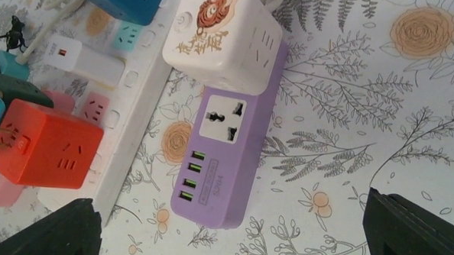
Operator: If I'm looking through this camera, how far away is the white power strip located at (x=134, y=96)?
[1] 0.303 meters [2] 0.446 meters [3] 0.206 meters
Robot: [1] 0.303 meters
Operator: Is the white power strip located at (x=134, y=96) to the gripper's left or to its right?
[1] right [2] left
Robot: [2] left
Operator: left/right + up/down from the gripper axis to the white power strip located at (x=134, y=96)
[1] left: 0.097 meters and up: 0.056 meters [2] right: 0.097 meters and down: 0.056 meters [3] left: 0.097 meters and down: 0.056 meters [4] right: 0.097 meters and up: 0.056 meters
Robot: [3] left: 0.097 meters and down: 0.056 meters
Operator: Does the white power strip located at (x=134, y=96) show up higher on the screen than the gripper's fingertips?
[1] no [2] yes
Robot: [2] yes
